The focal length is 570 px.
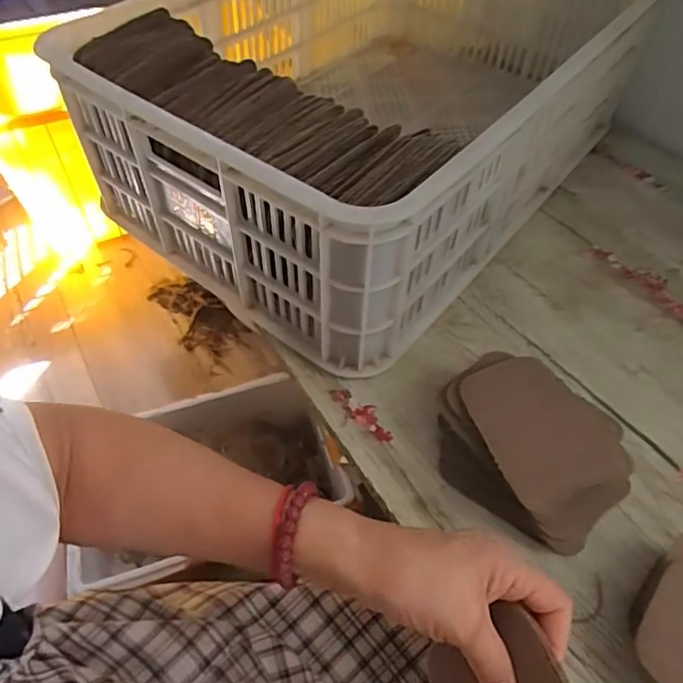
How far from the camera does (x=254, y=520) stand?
336mm

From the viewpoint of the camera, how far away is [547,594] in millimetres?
323

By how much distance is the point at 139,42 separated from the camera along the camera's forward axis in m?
0.563

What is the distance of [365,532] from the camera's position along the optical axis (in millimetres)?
326

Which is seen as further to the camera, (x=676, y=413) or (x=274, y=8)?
(x=274, y=8)

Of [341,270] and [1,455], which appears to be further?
[341,270]

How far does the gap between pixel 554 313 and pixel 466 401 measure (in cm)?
19.4

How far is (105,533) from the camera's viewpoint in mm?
354

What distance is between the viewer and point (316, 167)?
1.462 ft

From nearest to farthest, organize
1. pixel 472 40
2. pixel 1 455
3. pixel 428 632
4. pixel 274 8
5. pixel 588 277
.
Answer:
pixel 1 455, pixel 428 632, pixel 588 277, pixel 274 8, pixel 472 40

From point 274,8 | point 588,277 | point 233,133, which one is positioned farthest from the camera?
point 274,8

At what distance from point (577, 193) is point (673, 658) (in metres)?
0.528

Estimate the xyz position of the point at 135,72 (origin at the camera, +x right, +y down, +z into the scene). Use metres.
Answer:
(-0.204, -0.266, 0.544)

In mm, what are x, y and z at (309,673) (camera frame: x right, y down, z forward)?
(-25, 251, 461)

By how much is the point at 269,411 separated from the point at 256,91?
67.9cm

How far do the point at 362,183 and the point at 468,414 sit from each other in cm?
19.8

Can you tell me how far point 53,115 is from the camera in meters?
1.208

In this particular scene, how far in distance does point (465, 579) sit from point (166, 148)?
0.394m

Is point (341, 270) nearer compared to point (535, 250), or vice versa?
point (341, 270)

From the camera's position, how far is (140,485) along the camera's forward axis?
33.7 centimetres

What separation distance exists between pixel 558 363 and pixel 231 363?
0.842 m

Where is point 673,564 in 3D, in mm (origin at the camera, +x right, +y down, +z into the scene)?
(220, 146, 398)

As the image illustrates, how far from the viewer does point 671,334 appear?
572mm
